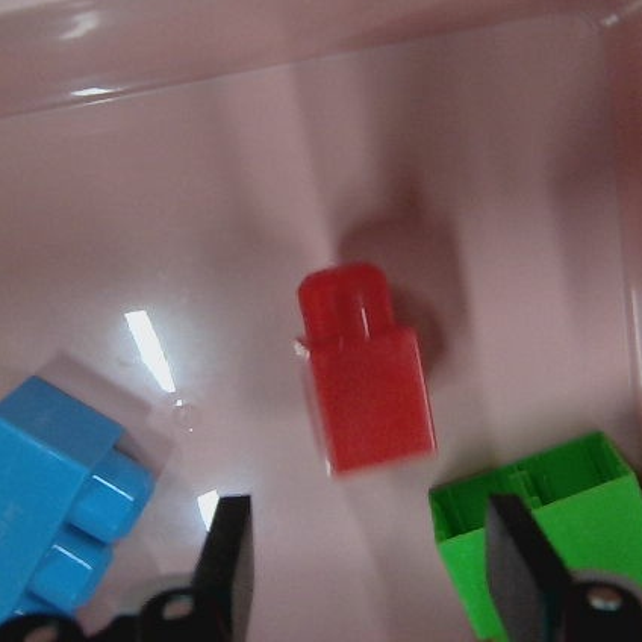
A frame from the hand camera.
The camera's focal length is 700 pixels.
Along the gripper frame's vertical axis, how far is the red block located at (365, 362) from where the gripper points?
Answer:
up by 0.032 m
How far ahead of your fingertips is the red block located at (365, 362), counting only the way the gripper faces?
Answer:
0.037 m
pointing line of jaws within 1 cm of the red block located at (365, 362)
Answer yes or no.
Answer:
no
